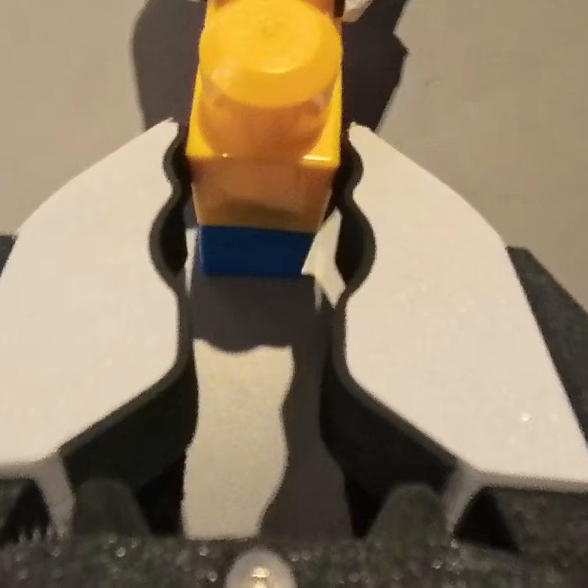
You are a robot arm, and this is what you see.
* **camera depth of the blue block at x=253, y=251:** 6.4 in
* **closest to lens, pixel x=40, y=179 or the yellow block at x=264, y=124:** The yellow block at x=264, y=124
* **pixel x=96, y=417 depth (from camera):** 2.7 in
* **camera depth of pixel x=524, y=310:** 3.4 in
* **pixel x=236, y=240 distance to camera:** 6.0 in
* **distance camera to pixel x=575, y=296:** 8.0 in
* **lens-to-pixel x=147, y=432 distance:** 2.9 in
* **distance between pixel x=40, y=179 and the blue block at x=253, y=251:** 3.2 in
